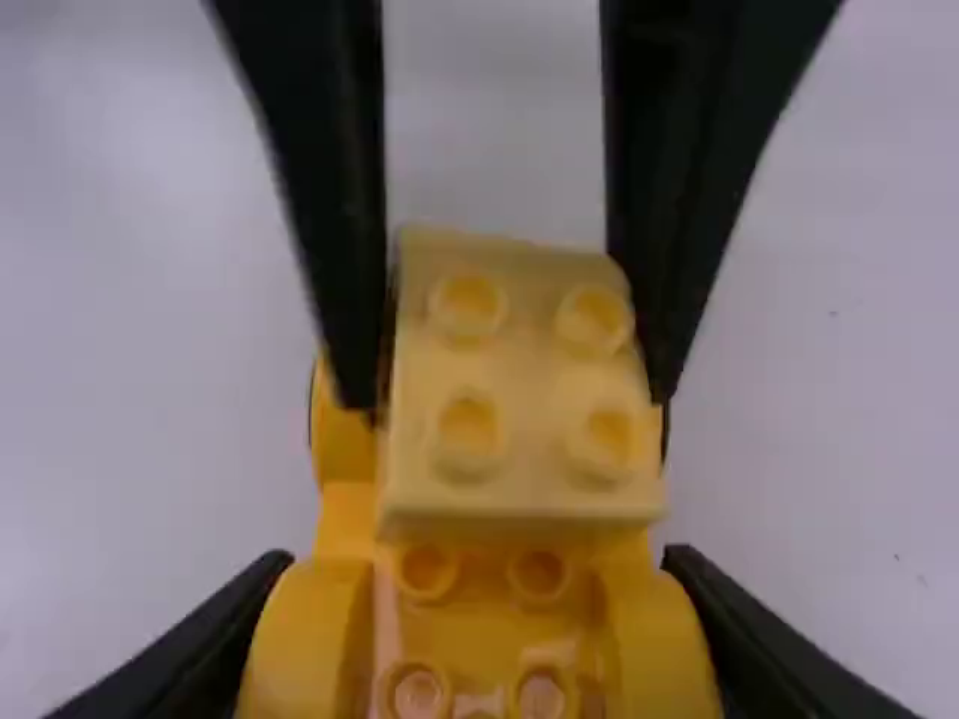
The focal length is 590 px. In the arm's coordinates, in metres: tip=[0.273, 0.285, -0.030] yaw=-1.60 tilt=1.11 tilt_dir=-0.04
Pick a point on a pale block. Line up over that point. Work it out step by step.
Pale block: pixel (519, 381)
Going straight down, the gripper lands at: (485, 581)
Error right in the image ≈ 0.004 m
Error up in the image ≈ 0.015 m
Image right, in the arm's axes = (cos(yaw), sin(yaw)) = (cos(-1.60), sin(-1.60)) = (-0.029, -1.000)
Image up, in the arm's axes = (-sin(yaw), cos(yaw)) = (1.000, -0.029)
Move = error right × image right + error up × image up = 0.004 × (-0.029, -1.000) + 0.015 × (1.000, -0.029) = (0.015, -0.004) m
New position = tip + move = (0.273, 0.285) + (0.015, -0.004) = (0.288, 0.281) m
Distance to move = √(0.015² + (-0.004)²) = 0.016 m
Lined up already (within 0.02 m)? 0.016 < 0.02, so yes
